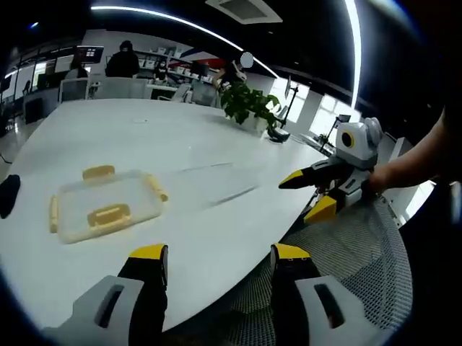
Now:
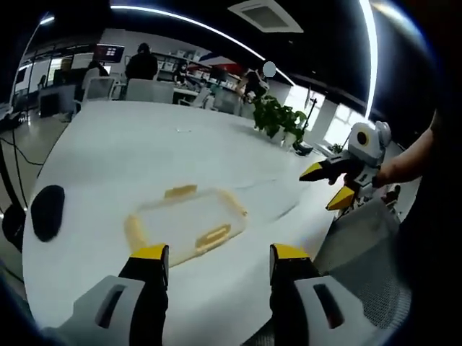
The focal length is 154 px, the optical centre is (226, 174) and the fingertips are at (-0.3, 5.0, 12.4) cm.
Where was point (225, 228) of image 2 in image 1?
[121, 209]
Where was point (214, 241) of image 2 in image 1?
[111, 222]
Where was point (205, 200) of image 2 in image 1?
[126, 183]
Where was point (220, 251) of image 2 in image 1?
[123, 234]
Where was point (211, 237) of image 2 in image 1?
[101, 216]
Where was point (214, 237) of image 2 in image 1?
[105, 216]
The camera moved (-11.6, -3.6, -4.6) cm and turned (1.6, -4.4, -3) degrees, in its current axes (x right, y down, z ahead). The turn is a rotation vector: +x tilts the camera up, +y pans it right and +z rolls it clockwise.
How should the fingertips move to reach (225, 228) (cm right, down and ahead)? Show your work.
Match in image 1: (121, 209)
Lens distortion: too large to triangulate
Depth by eye ≈ 20.2 cm
Right of the camera ≈ -0.2 cm
Down from the camera ≈ 7.5 cm
Offset = (right, down, depth) − fingertips = (-0.2, 7.5, 20.2) − (-0.3, 5.0, 12.4) = (0.1, 2.5, 7.8) cm
Is that point where the fingertips would close? no
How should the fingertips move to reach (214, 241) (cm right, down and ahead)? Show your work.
Match in image 1: (111, 222)
Lens distortion: too large to triangulate
Depth by eye ≈ 19.3 cm
Right of the camera ≈ -1.7 cm
Down from the camera ≈ 9.1 cm
Offset = (right, down, depth) − fingertips = (-1.7, 9.1, 19.3) − (-0.3, 5.0, 12.4) = (-1.4, 4.1, 6.9) cm
Is that point where the fingertips would close? no
